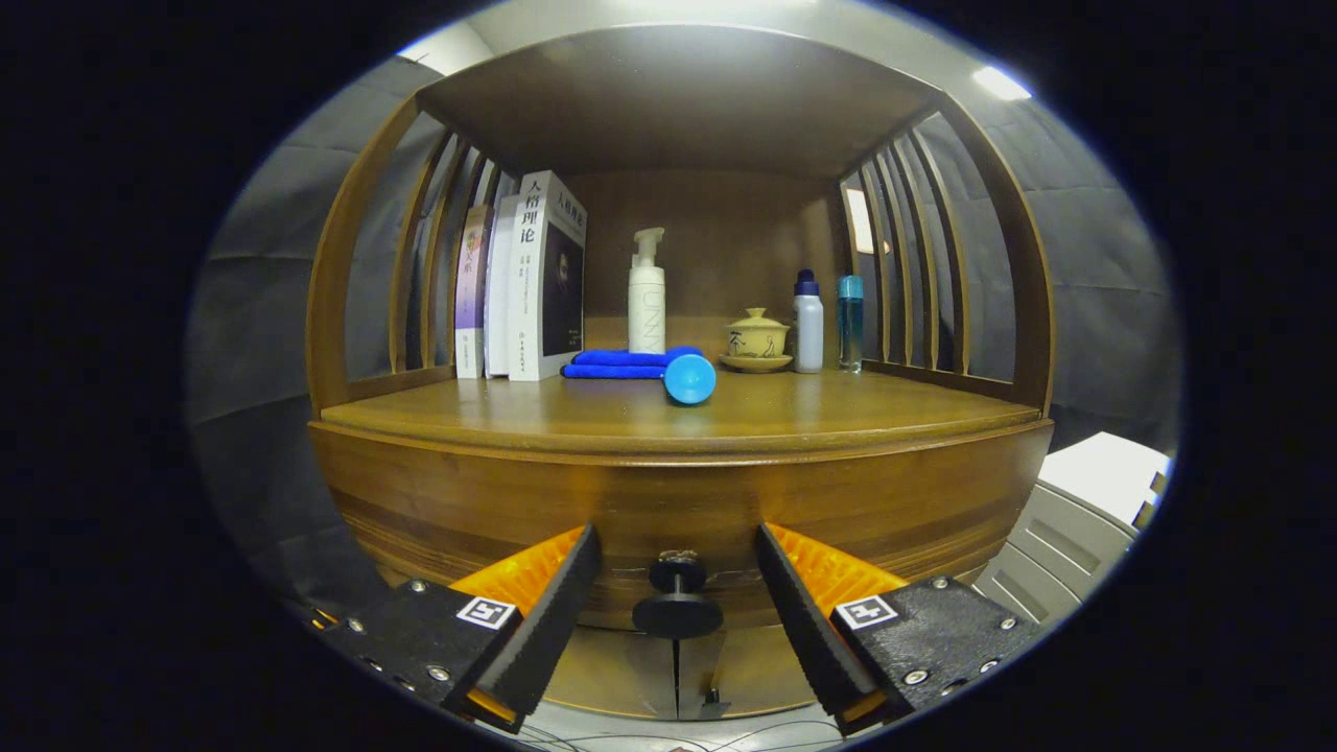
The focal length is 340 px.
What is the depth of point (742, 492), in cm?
13.6
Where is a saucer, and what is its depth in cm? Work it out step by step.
Position in the image: (749, 363)
Opposite edges: (723, 362), (786, 364)
Size in pixels = √((786 - 723)² + (364 - 362)²) = 63 px
Actual size ≈ 7.5 cm
Distance = focal length × actual size / size in pixels = 340 × 7.5 / 63 = 40.5 cm
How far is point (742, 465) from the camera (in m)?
0.134
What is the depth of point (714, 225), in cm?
46.2
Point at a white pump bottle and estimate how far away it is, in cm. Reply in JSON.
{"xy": [648, 275], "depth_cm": 37.6}
